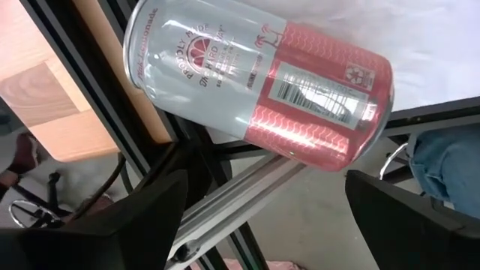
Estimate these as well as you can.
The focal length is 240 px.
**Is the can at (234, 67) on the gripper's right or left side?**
left

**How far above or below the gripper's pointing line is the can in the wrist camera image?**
5 centimeters up

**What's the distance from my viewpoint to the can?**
11 centimeters

